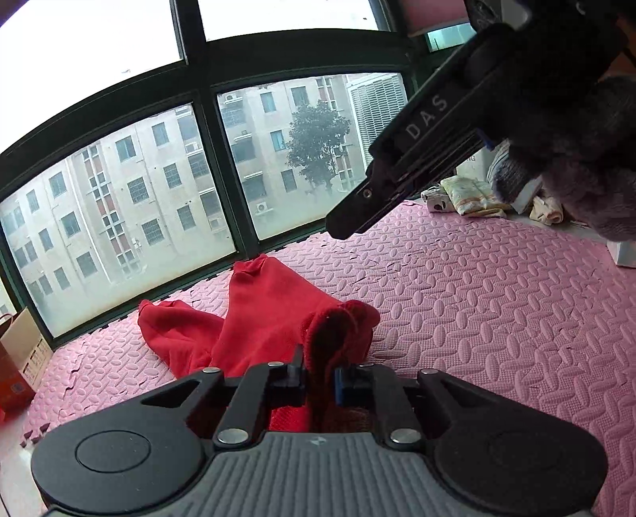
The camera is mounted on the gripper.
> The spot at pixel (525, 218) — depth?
About 49.7 cm.
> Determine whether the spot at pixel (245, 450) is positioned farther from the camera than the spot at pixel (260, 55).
No.
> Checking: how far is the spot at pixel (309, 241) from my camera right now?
About 67.0 cm.
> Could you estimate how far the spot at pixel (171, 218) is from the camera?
About 59.4 cm.
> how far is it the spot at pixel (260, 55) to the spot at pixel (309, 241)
About 45.6 cm.
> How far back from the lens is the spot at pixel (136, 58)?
About 42.3 cm.
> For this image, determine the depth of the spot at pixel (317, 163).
About 71.0 cm.
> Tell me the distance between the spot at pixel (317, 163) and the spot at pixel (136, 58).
About 53.9 cm.
